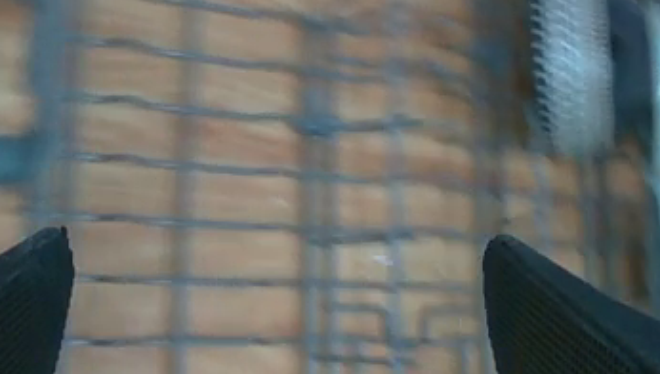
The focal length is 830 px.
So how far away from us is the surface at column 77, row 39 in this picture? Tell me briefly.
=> The camera is separated from the surface at column 77, row 39 by 39.8 cm.
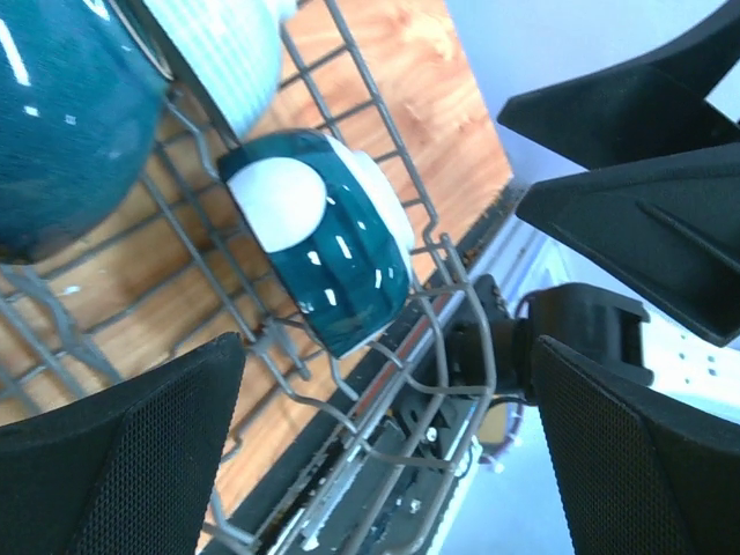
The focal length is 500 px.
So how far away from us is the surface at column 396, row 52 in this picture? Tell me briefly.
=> The camera is separated from the surface at column 396, row 52 by 44.6 cm.
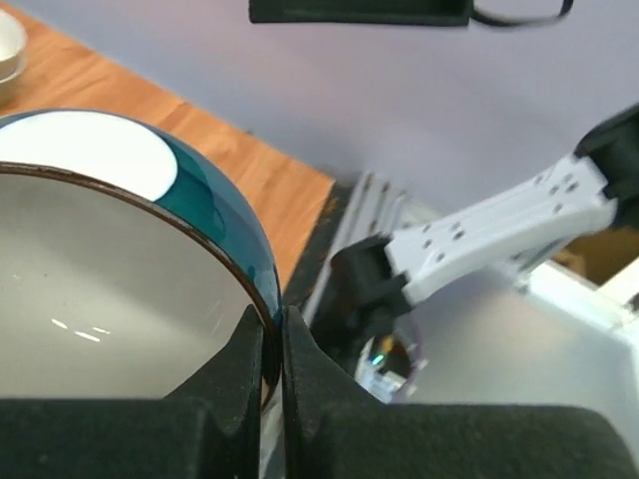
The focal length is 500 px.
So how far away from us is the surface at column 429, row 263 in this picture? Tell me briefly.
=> The camera is separated from the surface at column 429, row 263 by 48.4 cm.
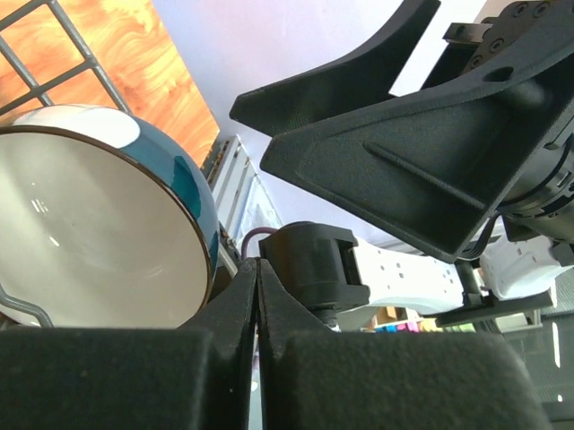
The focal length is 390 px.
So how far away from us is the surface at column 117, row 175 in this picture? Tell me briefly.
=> The camera is separated from the surface at column 117, row 175 by 15.0 cm.
